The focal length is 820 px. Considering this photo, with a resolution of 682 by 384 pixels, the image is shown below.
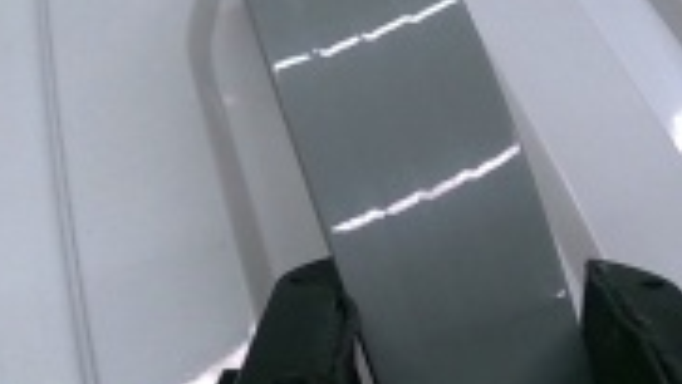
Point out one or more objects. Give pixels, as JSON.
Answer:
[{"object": "grey arched handle", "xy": [416, 160]}]

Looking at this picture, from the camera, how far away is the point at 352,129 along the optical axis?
94 millimetres

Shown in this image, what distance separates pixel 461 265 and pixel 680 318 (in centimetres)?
2.4

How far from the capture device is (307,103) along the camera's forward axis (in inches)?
3.75

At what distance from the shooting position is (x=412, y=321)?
8.9 cm

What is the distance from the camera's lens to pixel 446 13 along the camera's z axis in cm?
9.9

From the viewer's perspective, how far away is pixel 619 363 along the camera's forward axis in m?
0.083

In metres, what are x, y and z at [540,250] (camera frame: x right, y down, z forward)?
(0.022, 0.006, 0.089)

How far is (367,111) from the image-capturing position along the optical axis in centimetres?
9.4

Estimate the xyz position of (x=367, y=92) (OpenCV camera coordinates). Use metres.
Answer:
(0.003, -0.011, 0.095)

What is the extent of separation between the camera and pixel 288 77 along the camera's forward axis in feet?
0.317

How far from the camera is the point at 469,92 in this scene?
9.4 centimetres
